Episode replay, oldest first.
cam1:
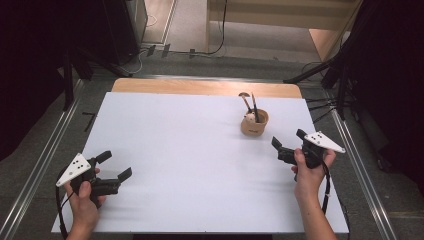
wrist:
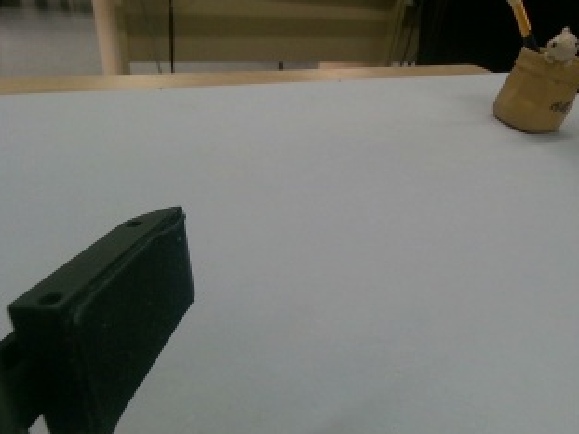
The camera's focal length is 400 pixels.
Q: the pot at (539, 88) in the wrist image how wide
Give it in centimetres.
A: 7.9 centimeters
